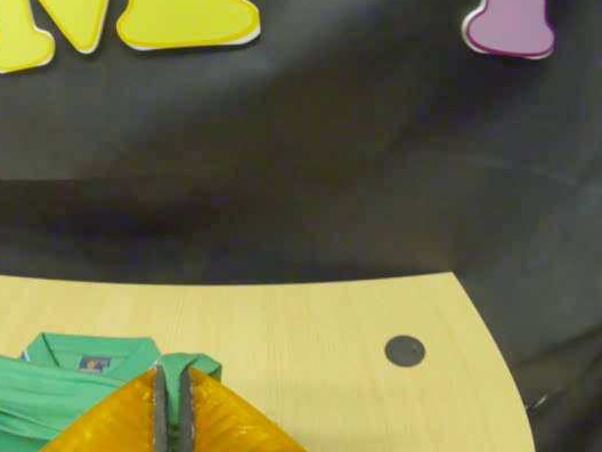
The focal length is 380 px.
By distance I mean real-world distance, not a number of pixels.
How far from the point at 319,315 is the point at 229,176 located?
22.8 cm

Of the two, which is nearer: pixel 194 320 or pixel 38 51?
pixel 38 51

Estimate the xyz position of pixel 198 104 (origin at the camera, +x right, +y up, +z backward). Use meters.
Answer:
(-0.101, 0.146, -0.354)

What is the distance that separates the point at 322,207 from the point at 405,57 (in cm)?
22.4

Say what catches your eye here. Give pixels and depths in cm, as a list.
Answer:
- collar (89, 354): 34.8 cm
- black cloth wall (243, 160): 40.3 cm
- worktop (312, 400): 35.3 cm

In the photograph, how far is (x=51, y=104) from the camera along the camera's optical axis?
13.03 inches

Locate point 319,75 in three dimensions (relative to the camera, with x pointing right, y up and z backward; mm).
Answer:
(29, 170, -348)

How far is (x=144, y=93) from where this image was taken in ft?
1.115

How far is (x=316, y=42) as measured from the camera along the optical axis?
0.324 m

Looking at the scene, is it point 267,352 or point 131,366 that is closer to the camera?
point 131,366

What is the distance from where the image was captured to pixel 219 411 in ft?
0.345

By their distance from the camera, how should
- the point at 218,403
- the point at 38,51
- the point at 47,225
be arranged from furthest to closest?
the point at 47,225 → the point at 38,51 → the point at 218,403

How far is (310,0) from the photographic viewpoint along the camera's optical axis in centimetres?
29.5

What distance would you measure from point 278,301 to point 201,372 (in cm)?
34.7

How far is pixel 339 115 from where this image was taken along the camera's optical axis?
1.247 ft

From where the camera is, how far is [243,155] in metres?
0.399

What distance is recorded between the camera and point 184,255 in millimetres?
482

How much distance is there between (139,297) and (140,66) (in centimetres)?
33.4
